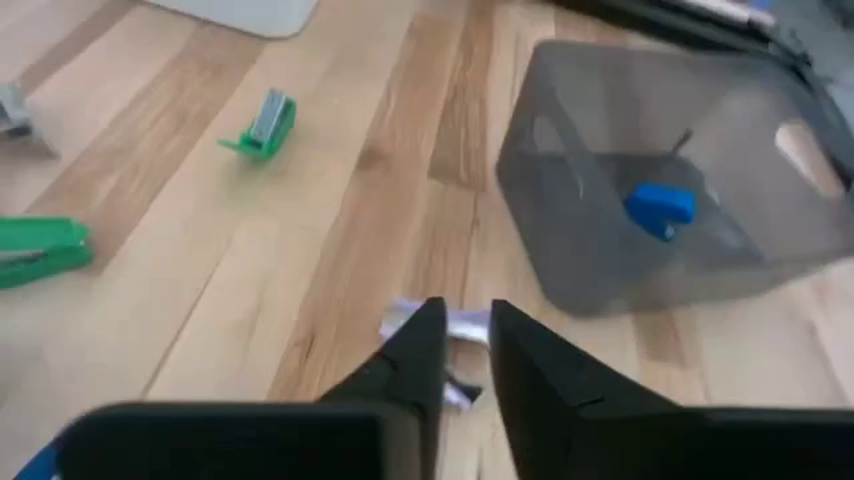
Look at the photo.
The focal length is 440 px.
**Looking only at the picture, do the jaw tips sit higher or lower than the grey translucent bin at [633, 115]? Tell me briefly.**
The jaw tips are lower in the picture.

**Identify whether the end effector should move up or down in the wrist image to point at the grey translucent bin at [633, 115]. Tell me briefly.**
In the picture, up.

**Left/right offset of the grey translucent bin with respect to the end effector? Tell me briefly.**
Should be 13.4 cm to the right.

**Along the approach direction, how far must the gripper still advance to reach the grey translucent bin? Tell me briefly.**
Something like 22.0 cm.

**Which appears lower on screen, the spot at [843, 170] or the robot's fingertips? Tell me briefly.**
The robot's fingertips are lower in the picture.

